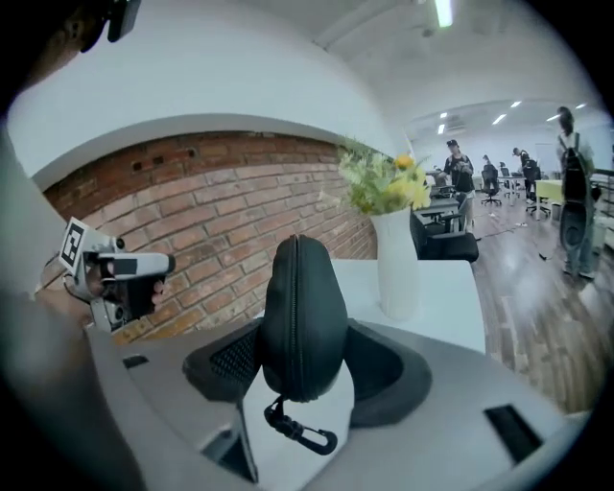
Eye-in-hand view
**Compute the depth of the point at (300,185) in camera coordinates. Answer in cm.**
71.7 cm.

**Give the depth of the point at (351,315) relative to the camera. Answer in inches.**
13.8 in.

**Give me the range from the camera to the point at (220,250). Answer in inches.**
18.1 in.

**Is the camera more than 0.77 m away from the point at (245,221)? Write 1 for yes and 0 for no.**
0

